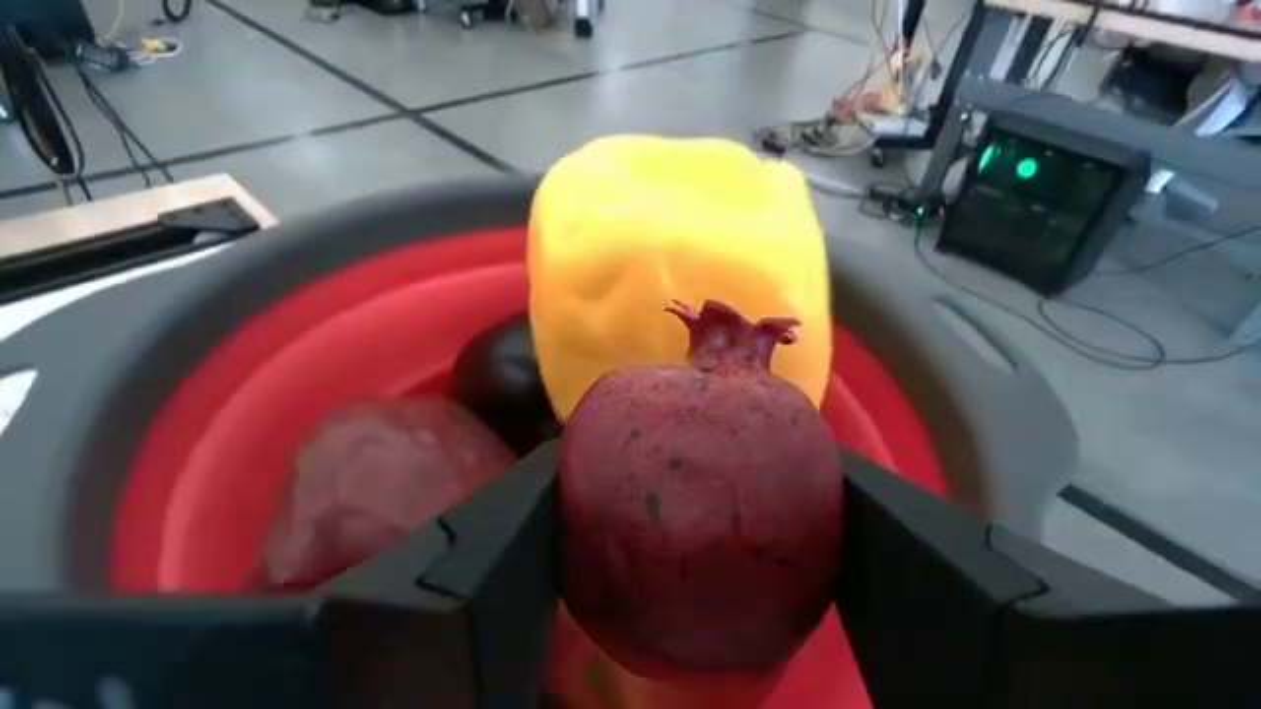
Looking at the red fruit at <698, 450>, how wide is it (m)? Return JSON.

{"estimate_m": 0.039}

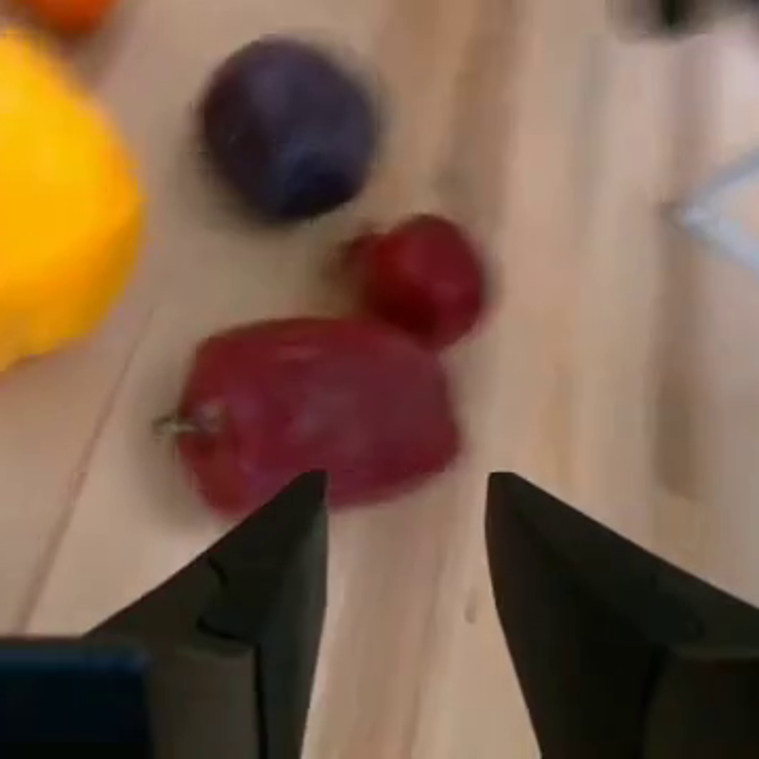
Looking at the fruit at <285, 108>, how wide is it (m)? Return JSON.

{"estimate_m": 0.057}

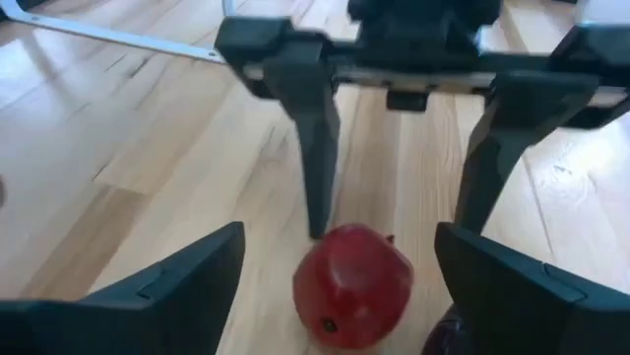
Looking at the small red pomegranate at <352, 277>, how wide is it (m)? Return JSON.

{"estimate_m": 0.044}

